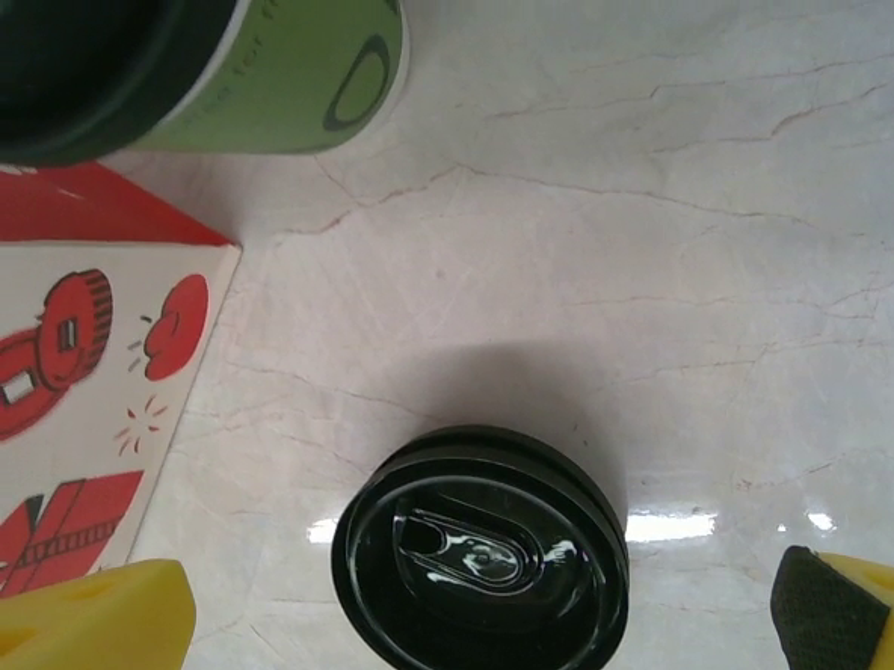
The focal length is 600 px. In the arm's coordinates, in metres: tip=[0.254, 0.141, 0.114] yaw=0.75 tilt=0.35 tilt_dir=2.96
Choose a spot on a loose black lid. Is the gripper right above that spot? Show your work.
Loose black lid: at (480, 581)
Where the gripper would land: (552, 414)
Gap right in the picture ≈ -0.021 m
Gap up in the picture ≈ -0.053 m
Picture right, in the arm's axes = (cos(yaw), sin(yaw)) = (cos(0.75), sin(0.75)) = (0.732, 0.682)
Picture up, in the arm's axes = (-sin(yaw), cos(yaw)) = (-0.682, 0.732)
Move = gap right · picture right + gap up · picture up = -0.021 · (0.732, 0.682) + (-0.053) · (-0.682, 0.732) = (0.021, -0.053) m
Goal = tip + move = (0.254, 0.141) + (0.021, -0.053) = (0.275, 0.088) m
Distance to move = √(0.021² + (-0.053)²) = 0.057 m
Lined up (within 0.02 m)? 0.057 ≥ 0.02, so no
